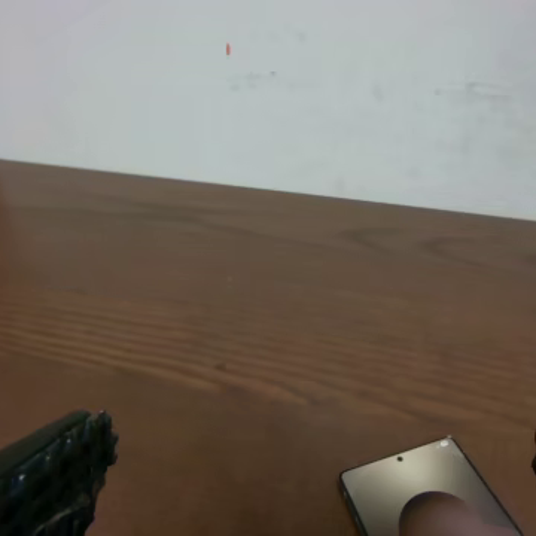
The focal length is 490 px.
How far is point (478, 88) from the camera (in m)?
0.54
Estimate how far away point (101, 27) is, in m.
0.56
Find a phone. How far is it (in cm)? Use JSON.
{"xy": [419, 493], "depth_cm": 26.3}
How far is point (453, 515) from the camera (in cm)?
25.4
